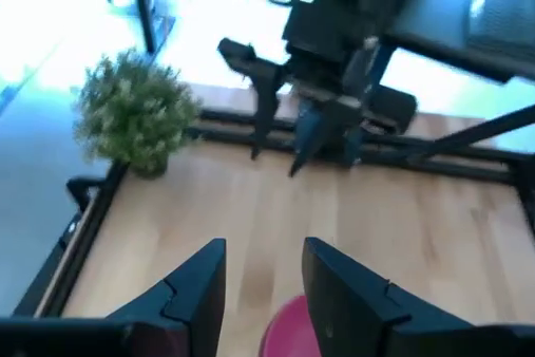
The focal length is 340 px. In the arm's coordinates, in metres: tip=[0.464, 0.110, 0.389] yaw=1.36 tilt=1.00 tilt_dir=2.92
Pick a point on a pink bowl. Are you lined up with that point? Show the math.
Pink bowl: at (289, 348)
Going straight down, the gripper lands: below the picture
Gap right in the picture ~ 0.052 m
Gap up in the picture ~ 0.038 m
Picture right, in the arm's axes = (cos(yaw), sin(yaw)) = (cos(1.36), sin(1.36)) = (0.209, 0.978)
Picture up, in the arm's axes = (-sin(yaw), cos(yaw)) = (-0.978, 0.209)
Move = gap right * picture right + gap up * picture up = 0.052 * (0.209, 0.978) + 0.038 * (-0.978, 0.209) = (-0.026, 0.059) m
Target = tip + move = (0.464, 0.110) + (-0.026, 0.059) = (0.438, 0.169) m
Distance to move = sqrt((-0.026)**2 + 0.059**2) = 0.064 m
Lined up (within 0.02 m)? 0.064 >= 0.02, so no
